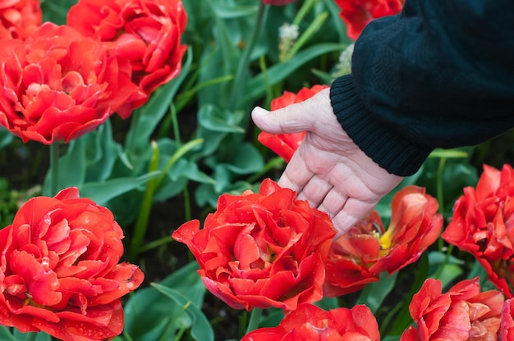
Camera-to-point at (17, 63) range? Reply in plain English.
From where the picture was taken, the point at (17, 63) is about 81.1 cm away.
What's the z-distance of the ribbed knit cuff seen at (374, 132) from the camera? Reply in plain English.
The camera depth at the ribbed knit cuff seen at (374, 132) is 82.0 cm.
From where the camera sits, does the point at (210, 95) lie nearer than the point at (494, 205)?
No
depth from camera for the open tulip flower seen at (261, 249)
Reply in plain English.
The open tulip flower seen at (261, 249) appears at a camera distance of 72.5 cm.
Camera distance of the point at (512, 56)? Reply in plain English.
The point at (512, 56) lies at roughly 75.2 cm from the camera.
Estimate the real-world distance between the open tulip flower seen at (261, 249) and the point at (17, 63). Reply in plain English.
Going straight from the open tulip flower seen at (261, 249) to the point at (17, 63) covers 23.6 cm.
